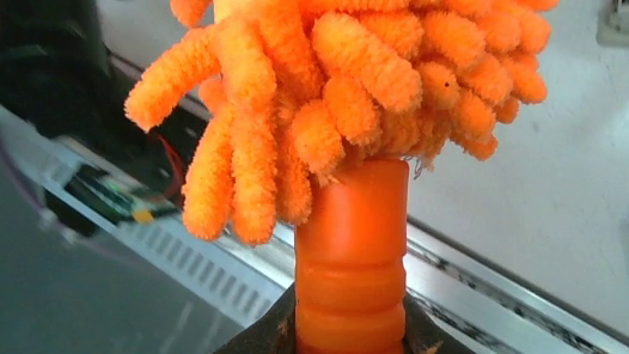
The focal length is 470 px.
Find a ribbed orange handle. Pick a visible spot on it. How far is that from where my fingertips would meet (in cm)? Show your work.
Where the fingertips would meet: at (352, 294), depth ≈ 14.9 cm
Ribbed orange handle: at (352, 243), depth ≈ 9.4 cm
Ahead = object depth − fingertip depth = 9.4 − 14.9 = -5.5 cm
Right of the fingertips ≈ 0.1 cm
Down from the fingertips ≈ -1.7 cm
Total distance = √(ahead² + right² + down²) = √((-5.5)² + 0.1² + (-1.7)²) = 5.8 cm
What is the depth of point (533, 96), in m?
0.101
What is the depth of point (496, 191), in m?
0.340
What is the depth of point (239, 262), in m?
0.363
